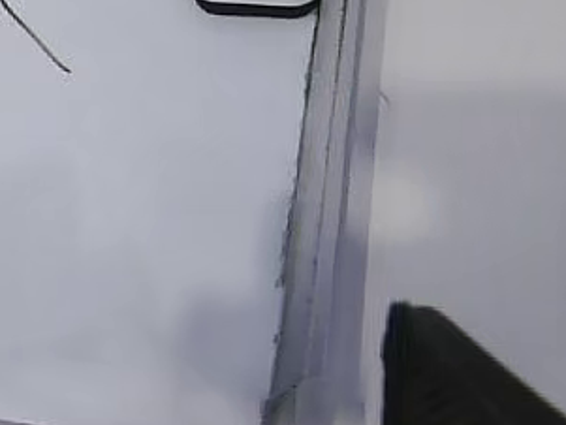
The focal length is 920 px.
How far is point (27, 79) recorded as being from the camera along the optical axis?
0.374 m

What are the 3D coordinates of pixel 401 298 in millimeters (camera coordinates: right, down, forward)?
(43, 31, 345)

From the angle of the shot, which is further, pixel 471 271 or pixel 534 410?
pixel 471 271

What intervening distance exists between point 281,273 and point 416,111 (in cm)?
9.6

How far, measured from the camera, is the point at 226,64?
0.381m

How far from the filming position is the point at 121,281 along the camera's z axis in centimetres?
33.3

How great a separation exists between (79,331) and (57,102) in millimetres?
101

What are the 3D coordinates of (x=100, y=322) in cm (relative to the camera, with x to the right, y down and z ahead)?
(-6.5, 3.9, 32.5)

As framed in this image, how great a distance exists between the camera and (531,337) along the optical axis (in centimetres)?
34.1

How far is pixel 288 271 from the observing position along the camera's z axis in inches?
13.24

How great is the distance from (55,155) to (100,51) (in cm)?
5.3

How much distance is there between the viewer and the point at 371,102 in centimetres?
38.1

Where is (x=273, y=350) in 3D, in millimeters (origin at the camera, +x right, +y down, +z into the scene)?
(-3, 47, 317)

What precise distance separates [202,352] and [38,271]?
0.069 metres

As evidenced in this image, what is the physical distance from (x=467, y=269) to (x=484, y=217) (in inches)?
0.94

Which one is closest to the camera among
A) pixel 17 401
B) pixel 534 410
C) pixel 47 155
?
pixel 534 410

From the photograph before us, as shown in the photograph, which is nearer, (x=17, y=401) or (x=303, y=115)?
(x=17, y=401)

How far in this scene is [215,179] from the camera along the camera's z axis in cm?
35.3

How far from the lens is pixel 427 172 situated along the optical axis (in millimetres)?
370

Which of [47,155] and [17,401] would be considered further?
[47,155]

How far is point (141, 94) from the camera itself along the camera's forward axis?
0.373 metres

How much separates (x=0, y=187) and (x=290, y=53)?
0.131 metres

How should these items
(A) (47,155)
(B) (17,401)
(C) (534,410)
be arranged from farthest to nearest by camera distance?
(A) (47,155), (B) (17,401), (C) (534,410)
